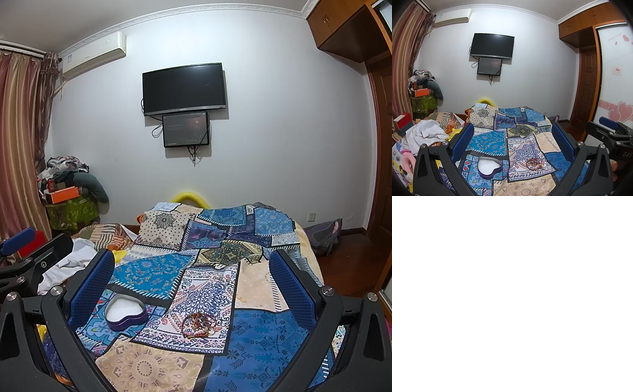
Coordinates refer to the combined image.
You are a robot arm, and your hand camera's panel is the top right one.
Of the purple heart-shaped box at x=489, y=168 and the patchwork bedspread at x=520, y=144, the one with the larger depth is the patchwork bedspread.
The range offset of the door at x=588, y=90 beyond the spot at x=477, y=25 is 0.27m.
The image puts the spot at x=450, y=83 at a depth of 1.39m.
